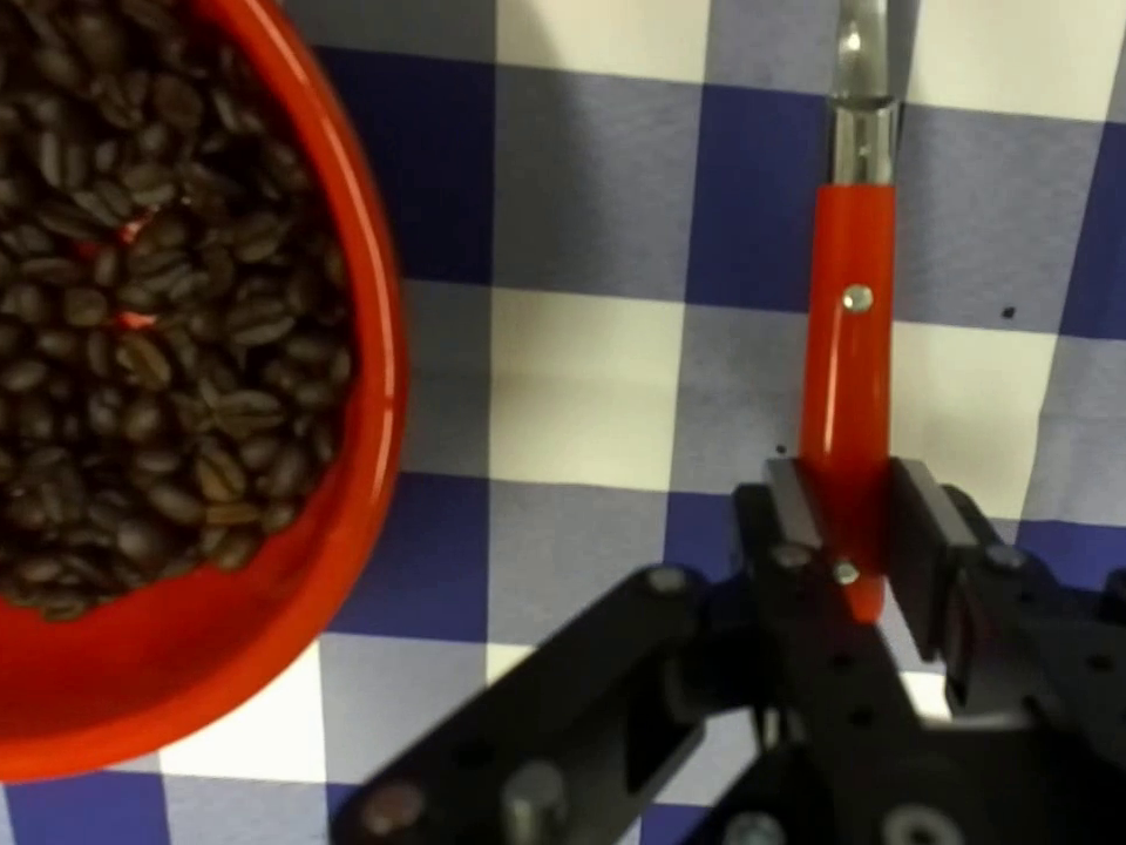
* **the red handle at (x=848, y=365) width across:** 1.6 cm
